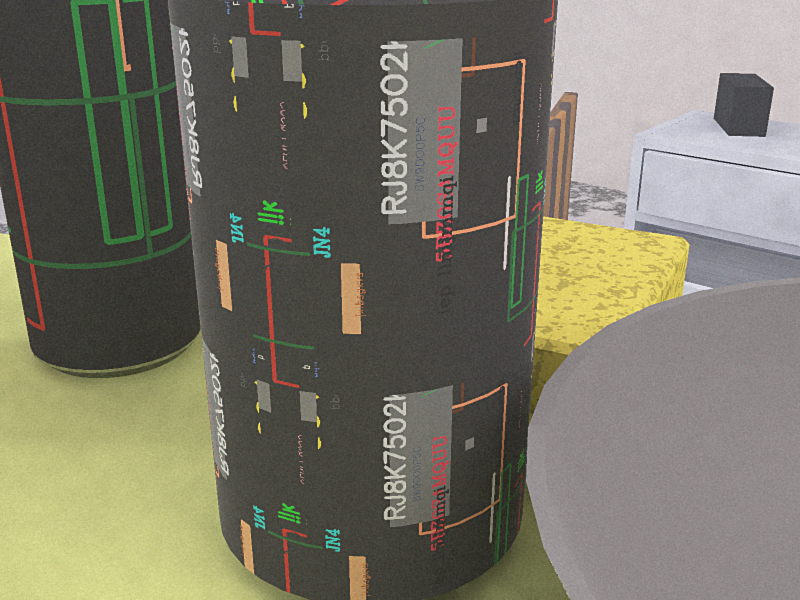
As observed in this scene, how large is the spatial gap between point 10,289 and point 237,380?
0.673ft

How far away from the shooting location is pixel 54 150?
9.32 inches

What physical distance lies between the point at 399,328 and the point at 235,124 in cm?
4.3

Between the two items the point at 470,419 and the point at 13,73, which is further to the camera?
the point at 13,73

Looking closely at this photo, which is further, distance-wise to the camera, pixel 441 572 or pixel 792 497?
pixel 792 497

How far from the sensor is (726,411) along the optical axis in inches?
7.85

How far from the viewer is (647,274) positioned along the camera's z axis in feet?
0.81

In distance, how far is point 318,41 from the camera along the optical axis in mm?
131

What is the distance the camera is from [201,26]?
0.14 meters

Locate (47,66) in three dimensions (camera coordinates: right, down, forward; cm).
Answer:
(-9.0, -6.0, 22.8)

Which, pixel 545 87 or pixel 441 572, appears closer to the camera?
pixel 545 87

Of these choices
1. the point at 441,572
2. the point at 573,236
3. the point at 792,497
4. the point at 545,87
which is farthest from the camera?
the point at 573,236

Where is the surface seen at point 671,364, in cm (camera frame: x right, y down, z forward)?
(6.0, 1.4, 19.5)

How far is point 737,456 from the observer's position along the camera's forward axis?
0.20 meters

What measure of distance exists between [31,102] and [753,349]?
0.19 metres

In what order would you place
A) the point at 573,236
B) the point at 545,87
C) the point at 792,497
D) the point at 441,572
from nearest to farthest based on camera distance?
the point at 545,87, the point at 441,572, the point at 792,497, the point at 573,236

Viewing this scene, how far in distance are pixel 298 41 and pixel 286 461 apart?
75 millimetres

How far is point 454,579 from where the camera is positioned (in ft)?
0.58

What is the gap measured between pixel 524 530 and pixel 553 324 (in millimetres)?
50

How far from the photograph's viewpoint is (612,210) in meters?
2.80

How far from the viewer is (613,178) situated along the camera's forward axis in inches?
118.10

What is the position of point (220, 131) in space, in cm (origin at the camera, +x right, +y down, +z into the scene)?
(-2.9, -2.7, 14.4)

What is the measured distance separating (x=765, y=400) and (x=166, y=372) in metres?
0.17
